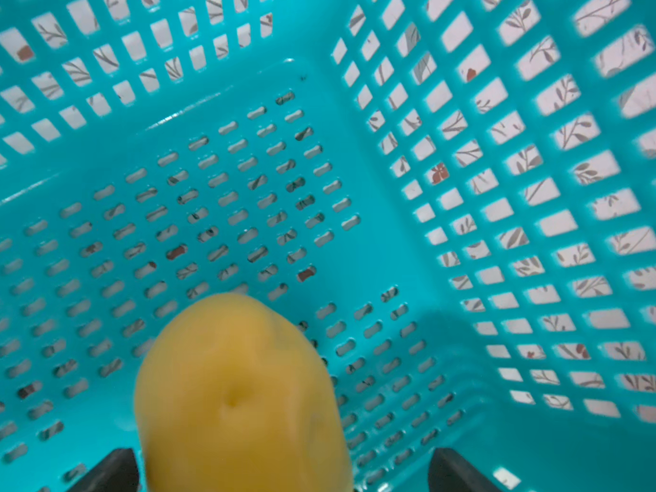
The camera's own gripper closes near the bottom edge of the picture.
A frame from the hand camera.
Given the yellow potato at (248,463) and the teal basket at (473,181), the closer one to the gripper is the yellow potato.
